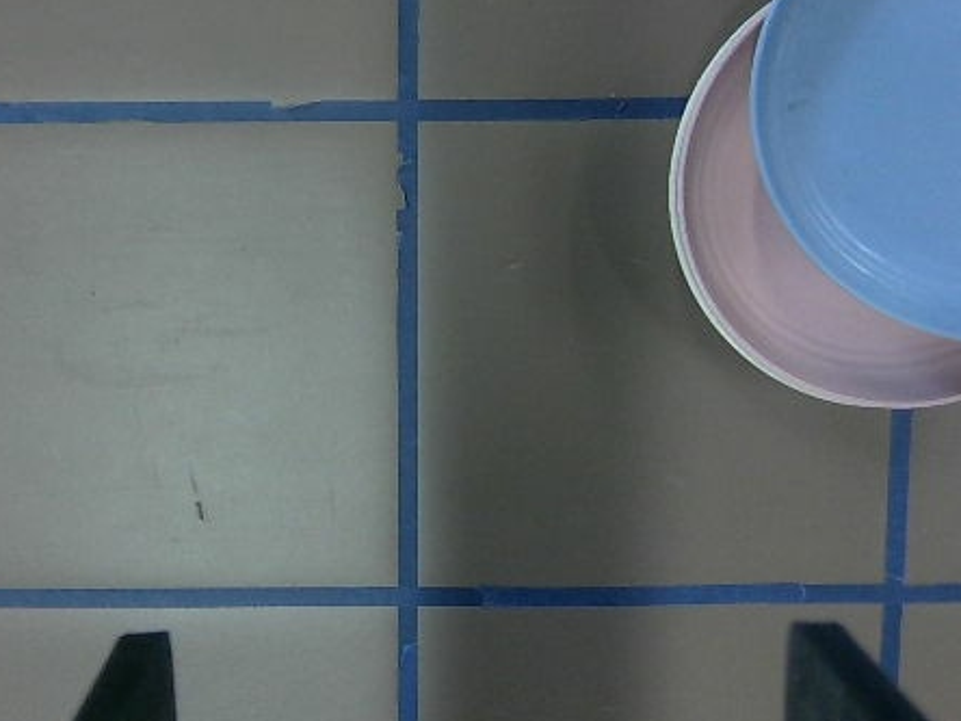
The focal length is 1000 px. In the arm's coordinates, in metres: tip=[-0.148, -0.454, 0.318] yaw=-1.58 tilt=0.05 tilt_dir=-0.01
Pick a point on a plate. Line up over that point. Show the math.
Plate: pixel (916, 92)
Going straight down, the gripper lands at: (426, 366)
Offset right in the image ≈ 0.218 m
Offset up in the image ≈ 0.123 m
Image right, in the arm's axes = (cos(yaw), sin(yaw)) = (cos(-1.58), sin(-1.58)) = (-0.009, -1.000)
Image up, in the arm's axes = (-sin(yaw), cos(yaw)) = (1.000, -0.009)
Move = offset right × image right + offset up × image up = 0.218 × (-0.009, -1.000) + 0.123 × (1.000, -0.009) = (0.121, -0.219) m
Target = tip + move = (-0.148, -0.454) + (0.121, -0.219) = (-0.027, -0.673) m
Distance to move = √(0.121² + (-0.219)²) = 0.250 m
Lined up already (within 0.02 m)? 0.250 ≥ 0.02, so no
